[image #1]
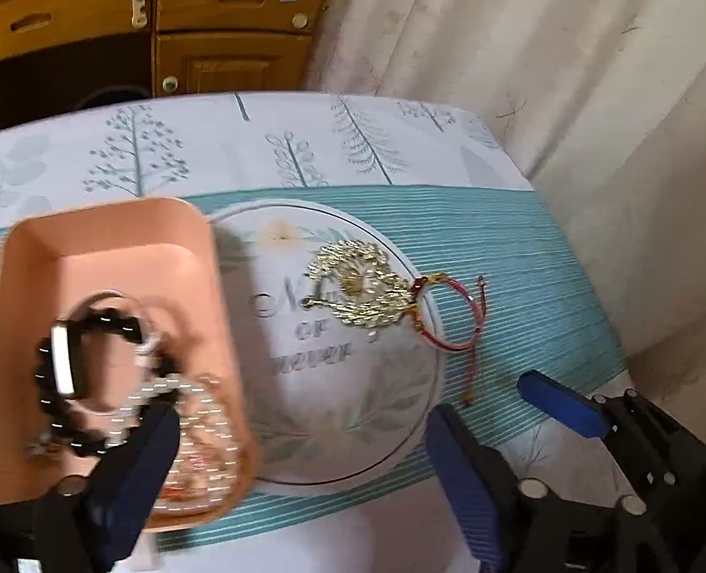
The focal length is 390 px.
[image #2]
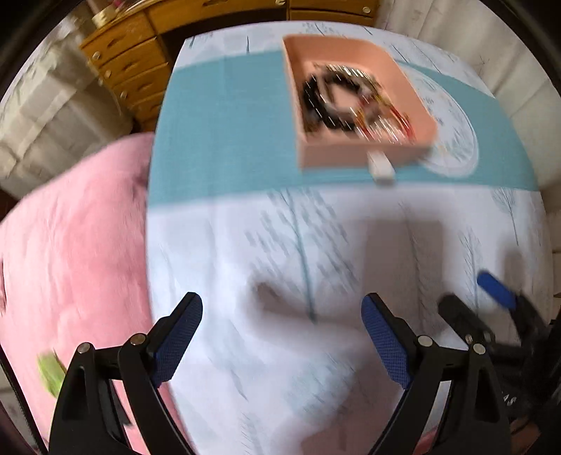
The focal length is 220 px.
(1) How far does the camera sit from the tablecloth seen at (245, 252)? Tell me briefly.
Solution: 17.1cm or so.
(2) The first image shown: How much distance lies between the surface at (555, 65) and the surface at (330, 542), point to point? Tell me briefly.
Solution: Roughly 50.8cm.
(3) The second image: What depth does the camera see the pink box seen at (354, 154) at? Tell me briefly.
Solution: 15.5cm.
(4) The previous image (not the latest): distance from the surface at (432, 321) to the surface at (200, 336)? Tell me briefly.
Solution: Estimated: 16.1cm.
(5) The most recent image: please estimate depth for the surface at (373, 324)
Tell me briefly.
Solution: 9.2cm, roughly.
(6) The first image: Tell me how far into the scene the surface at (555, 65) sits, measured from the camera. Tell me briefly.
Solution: 35.6cm from the camera.
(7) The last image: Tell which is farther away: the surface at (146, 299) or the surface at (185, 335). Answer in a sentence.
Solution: The surface at (146, 299) is deeper.
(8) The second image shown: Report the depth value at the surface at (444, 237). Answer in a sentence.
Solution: The surface at (444, 237) sits about 16.7cm away.
